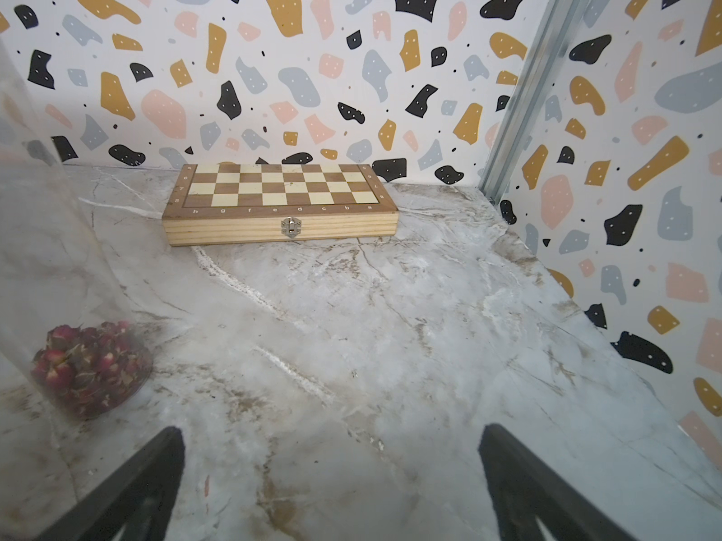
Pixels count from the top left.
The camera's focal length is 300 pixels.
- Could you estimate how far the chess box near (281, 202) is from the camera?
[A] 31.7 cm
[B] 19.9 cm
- [A] 31.7 cm
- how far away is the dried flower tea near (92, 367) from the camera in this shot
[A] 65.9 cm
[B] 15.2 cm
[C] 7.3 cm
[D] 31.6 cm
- [B] 15.2 cm
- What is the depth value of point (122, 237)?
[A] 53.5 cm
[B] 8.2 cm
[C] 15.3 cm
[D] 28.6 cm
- [D] 28.6 cm
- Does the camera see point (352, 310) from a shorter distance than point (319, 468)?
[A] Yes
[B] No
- [B] No
